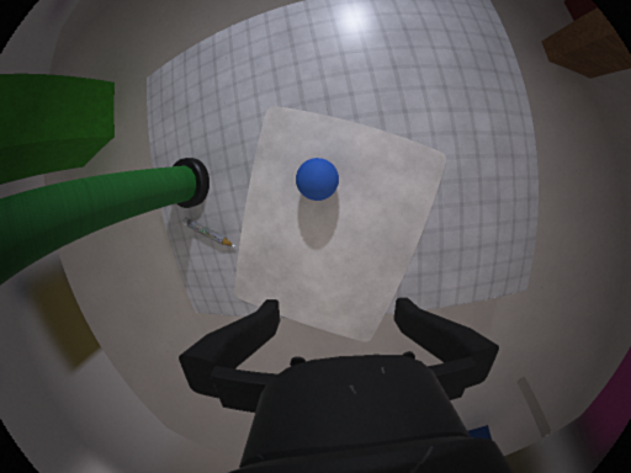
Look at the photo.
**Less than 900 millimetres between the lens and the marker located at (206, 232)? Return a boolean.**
True

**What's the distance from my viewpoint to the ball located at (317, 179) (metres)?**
Depth: 0.262 metres.

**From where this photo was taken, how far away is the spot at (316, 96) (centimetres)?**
I'd estimate 28.3 centimetres.

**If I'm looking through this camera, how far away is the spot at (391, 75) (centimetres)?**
The camera is 25.3 centimetres from the spot at (391, 75).

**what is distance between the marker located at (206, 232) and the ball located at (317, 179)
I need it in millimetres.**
Around 230 millimetres, point to point.

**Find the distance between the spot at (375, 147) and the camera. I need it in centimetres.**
Estimated at 28.8 centimetres.

